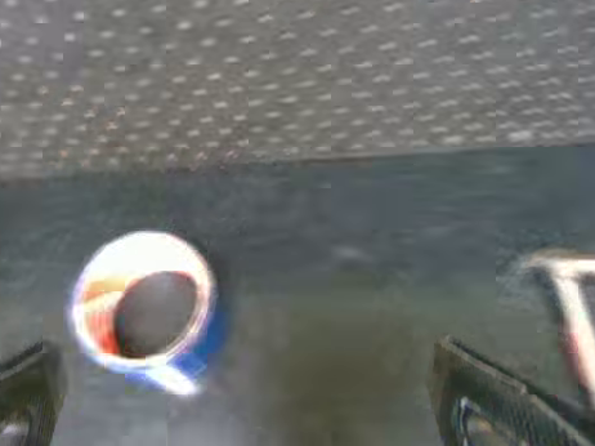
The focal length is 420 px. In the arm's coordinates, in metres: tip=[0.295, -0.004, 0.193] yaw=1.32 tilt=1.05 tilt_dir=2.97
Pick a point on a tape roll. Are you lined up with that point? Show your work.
Tape roll: at (147, 253)
Going straight down, the gripper lands at: (285, 425)
Error right in the picture ~ -0.092 m
Error up in the picture ~ 0.104 m
Picture right, in the arm's axes = (cos(yaw), sin(yaw)) = (cos(1.32), sin(1.32)) = (0.248, 0.969)
Picture up, in the arm's axes = (-sin(yaw), cos(yaw)) = (-0.969, 0.248)
Move = error right * picture right + error up * picture up = -0.092 * (0.248, 0.969) + 0.104 * (-0.969, 0.248) = (-0.124, -0.063) m
Target = tip + move = (0.295, -0.004) + (-0.124, -0.063) = (0.171, -0.067) m
Length of the move = sqrt((-0.124)**2 + (-0.063)**2) = 0.139 m
Lined up (within 0.02 m)? 0.139 >= 0.02, so no
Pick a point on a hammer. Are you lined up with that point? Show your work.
Hammer: at (567, 266)
Going straight down, the gripper lands at: (285, 425)
Error right in the picture ~ 0.185 m
Error up in the picture ~ 0.094 m
Picture right, in the arm's axes = (cos(yaw), sin(yaw)) = (cos(1.32), sin(1.32)) = (0.248, 0.969)
Picture up, in the arm's axes = (-sin(yaw), cos(yaw)) = (-0.969, 0.248)
Move = error right * picture right + error up * picture up = 0.185 * (0.248, 0.969) + 0.094 * (-0.969, 0.248) = (-0.045, 0.203) m
Target = tip + move = (0.295, -0.004) + (-0.045, 0.203) = (0.250, 0.199) m
Length of the move = sqrt((-0.045)**2 + 0.203**2) = 0.208 m
Lined up (within 0.02 m)? 0.208 >= 0.02, so no
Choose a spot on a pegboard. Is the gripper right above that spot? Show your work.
Pegboard: at (18, 79)
Going straight down, the gripper lands at: (285, 425)
Error right in the picture ~ -0.183 m
Error up in the picture ~ 0.214 m
Picture right, in the arm's axes = (cos(yaw), sin(yaw)) = (cos(1.32), sin(1.32)) = (0.248, 0.969)
Picture up, in the arm's axes = (-sin(yaw), cos(yaw)) = (-0.969, 0.248)
Move = error right * picture right + error up * picture up = -0.183 * (0.248, 0.969) + 0.214 * (-0.969, 0.248) = (-0.253, -0.124) m
Target = tip + move = (0.295, -0.004) + (-0.253, -0.124) = (0.042, -0.128) m
Length of the move = sqrt((-0.253)**2 + (-0.124)**2) = 0.282 m
Lined up (within 0.02 m)? 0.282 >= 0.02, so no
